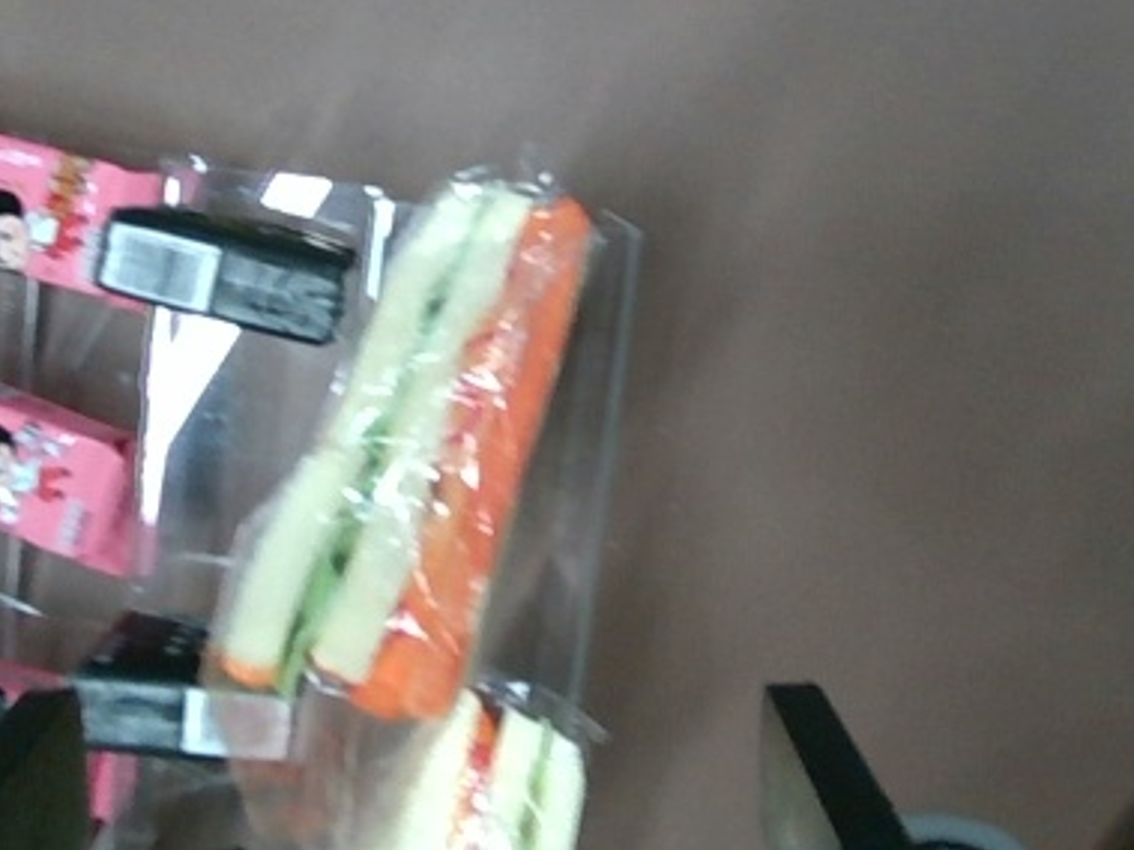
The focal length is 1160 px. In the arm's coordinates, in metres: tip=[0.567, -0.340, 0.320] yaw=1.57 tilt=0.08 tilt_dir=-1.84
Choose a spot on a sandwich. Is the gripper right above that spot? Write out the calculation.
Sandwich: pixel (369, 555)
Where the gripper would land: (507, 475)
Offset right in the image ≈ -0.027 m
Offset up in the image ≈ -0.009 m
Image right, in the arm's axes = (cos(yaw), sin(yaw)) = (cos(1.57), sin(1.57)) = (0.001, 1.000)
Image up, in the arm's axes = (-sin(yaw), cos(yaw)) = (-1.000, 0.001)
Move = offset right × image right + offset up × image up = -0.027 × (0.001, 1.000) + (-0.009) × (-1.000, 0.001) = (0.009, -0.027) m
Goal = tip + move = (0.567, -0.340) + (0.009, -0.027) = (0.576, -0.367) m
Distance to move = √(0.009² + (-0.027)²) = 0.028 m
Lined up (within 0.02 m)? 0.028 ≥ 0.02, so no
